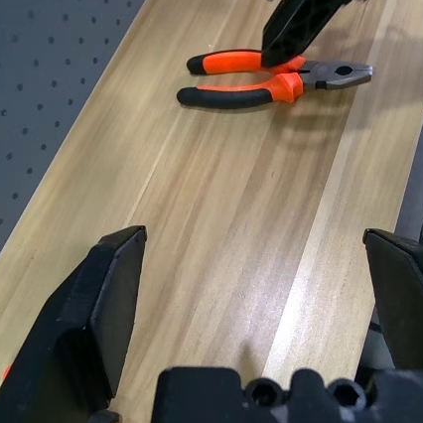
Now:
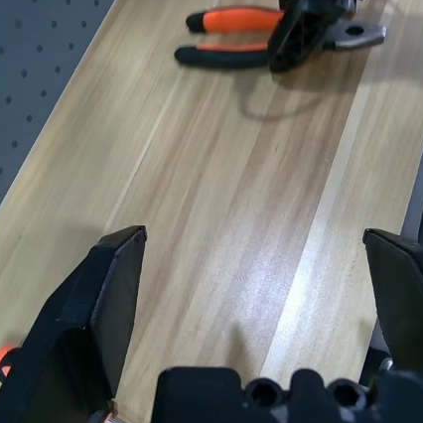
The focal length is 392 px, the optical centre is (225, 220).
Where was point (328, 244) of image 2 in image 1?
[320, 264]
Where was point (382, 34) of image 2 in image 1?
[369, 72]
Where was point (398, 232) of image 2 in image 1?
hidden
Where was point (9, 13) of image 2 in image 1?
[28, 53]
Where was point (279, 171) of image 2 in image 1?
[275, 195]
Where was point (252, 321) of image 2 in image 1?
[250, 336]
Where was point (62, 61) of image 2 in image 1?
[74, 94]
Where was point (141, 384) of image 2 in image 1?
[144, 397]
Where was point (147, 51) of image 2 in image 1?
[153, 84]
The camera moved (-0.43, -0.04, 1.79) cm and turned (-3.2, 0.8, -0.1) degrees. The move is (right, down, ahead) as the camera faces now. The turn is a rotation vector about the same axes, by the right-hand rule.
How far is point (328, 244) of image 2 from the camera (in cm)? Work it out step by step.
Match in image 1: (320, 264)
Lens distortion: small
With the camera's turn undone = (320, 264) rotated by (3.2, -0.8, 0.1) degrees = (314, 242)
Shift in x = 314 - 328 = -14 px
Pixels from centre = 314 - 225 = 89 px
Depth = (focal length × move right - pixels from centre × move ahead) / shift = (392 × (-0.43) - 89 × 1.79) / (-14) = (-168.56 - 159.31) / (-14) = -327.87 / (-14) = 23.4 cm
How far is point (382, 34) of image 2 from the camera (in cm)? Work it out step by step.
Match in image 1: (369, 72)
Lens distortion: small
With the camera's turn undone = (369, 72) rotated by (3.2, -0.8, 0.1) degrees = (366, 48)
Shift in x = 366 - 382 = -16 px
Pixels from centre = 366 - 225 = 141 px
Depth = (focal length × move right - pixels from centre × move ahead) / shift = (392 × (-0.43) - 141 × 1.79) / (-16) = (-168.56 - 252.39) / (-16) = -420.95 / (-16) = 26.3 cm
